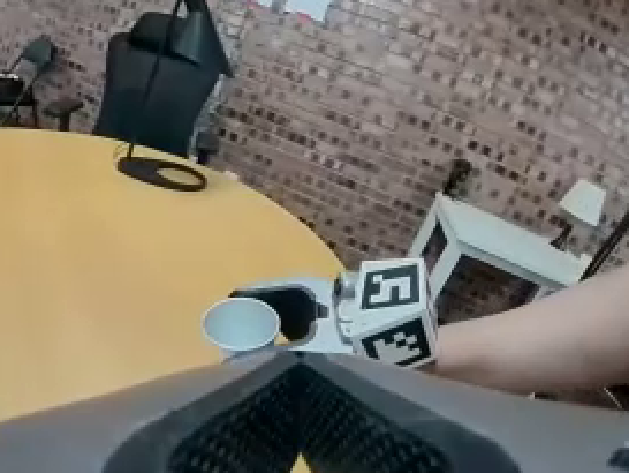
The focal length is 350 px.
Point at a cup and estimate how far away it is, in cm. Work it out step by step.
Location: (240, 326)
Endpoints: (203, 326), (279, 326)
Span in pixels = 279 − 203 = 76 px
Actual span ≈ 7.9 cm
Depth = focal length × actual span / span in pixels = 350 × 7.9 / 76 = 36.4 cm
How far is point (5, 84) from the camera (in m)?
1.861
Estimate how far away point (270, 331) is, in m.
0.346
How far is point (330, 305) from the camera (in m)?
0.325
